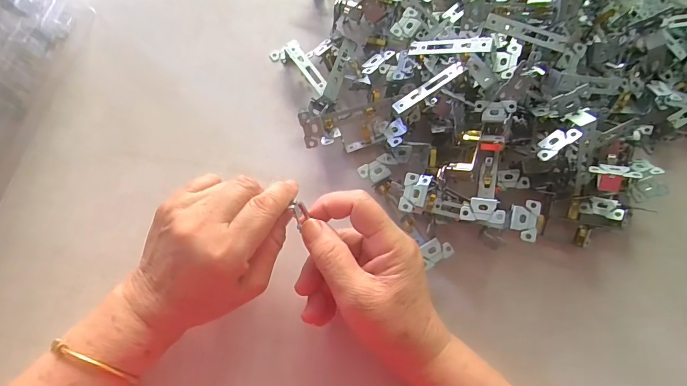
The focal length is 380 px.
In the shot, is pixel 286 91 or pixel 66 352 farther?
pixel 286 91

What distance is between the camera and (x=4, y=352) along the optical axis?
1.001 ft

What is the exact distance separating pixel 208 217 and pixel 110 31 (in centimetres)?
28.3

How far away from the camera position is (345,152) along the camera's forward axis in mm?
369

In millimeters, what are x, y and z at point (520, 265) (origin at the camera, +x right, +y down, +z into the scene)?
(160, 65, 347)

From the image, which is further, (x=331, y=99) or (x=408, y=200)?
(x=331, y=99)

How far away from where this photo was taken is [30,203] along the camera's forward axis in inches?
13.70

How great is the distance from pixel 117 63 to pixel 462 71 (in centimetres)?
33.8

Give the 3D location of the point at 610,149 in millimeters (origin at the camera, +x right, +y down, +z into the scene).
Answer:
(242, -40, 348)

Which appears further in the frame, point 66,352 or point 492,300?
point 492,300

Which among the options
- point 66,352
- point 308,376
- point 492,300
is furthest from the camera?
point 492,300

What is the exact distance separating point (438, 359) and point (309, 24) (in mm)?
349

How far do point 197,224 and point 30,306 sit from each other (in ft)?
0.634

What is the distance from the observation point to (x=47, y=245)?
0.337m

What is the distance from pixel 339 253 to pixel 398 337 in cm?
6.7

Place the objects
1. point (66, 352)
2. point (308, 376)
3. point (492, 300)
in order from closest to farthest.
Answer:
1. point (66, 352)
2. point (308, 376)
3. point (492, 300)

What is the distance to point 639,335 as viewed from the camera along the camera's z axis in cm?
33.3

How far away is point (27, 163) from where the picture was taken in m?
0.360

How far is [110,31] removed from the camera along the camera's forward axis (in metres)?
0.401

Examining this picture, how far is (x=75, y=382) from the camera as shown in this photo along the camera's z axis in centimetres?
24.9

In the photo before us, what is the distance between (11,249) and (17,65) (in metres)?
0.173

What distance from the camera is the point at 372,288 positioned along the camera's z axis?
25.2 centimetres

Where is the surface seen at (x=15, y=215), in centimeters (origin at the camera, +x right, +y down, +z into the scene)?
(-29.4, 2.0, 34.5)
